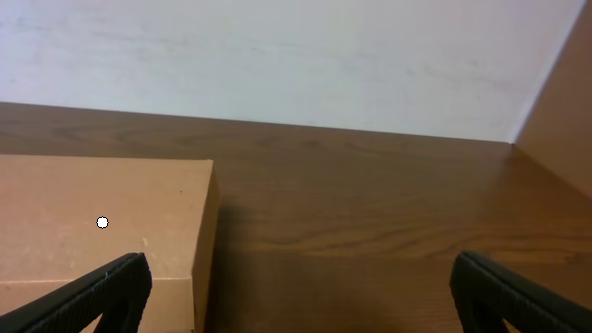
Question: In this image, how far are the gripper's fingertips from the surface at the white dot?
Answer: My estimate: 15.6 cm.

